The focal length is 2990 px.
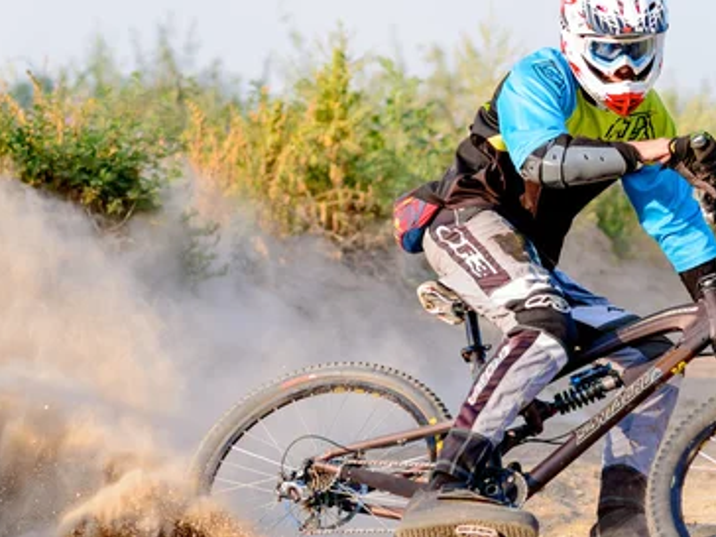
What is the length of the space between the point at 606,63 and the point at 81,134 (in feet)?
25.5

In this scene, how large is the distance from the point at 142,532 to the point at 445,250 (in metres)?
1.43

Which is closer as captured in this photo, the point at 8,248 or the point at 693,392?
the point at 8,248

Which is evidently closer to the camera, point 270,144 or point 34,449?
point 34,449

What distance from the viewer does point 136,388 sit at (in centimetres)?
1412

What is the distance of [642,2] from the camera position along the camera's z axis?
969 cm

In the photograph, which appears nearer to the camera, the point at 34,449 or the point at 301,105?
the point at 34,449

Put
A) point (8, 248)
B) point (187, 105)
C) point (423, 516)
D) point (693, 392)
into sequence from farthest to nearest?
point (187, 105) > point (693, 392) > point (8, 248) > point (423, 516)

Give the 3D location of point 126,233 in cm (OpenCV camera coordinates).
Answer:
(-133, -20, 1728)

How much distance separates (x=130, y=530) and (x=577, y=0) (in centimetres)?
240

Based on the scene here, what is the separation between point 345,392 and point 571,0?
1.71 metres

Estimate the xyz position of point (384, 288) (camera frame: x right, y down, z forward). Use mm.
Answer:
(180, 133, 20319)

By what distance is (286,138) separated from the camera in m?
20.7

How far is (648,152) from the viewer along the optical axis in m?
9.39

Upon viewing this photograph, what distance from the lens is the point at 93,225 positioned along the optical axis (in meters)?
16.9

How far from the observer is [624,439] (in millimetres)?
10892

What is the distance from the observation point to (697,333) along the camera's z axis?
9.87 m

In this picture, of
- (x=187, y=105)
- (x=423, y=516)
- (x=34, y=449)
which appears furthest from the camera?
(x=187, y=105)

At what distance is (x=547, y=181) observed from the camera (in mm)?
9484

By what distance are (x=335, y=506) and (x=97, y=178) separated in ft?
22.7

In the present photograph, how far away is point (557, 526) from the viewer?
1250 centimetres

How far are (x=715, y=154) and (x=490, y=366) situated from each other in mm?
1146

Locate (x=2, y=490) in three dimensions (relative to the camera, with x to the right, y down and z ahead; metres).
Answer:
(-1.42, 0.89, 12.00)
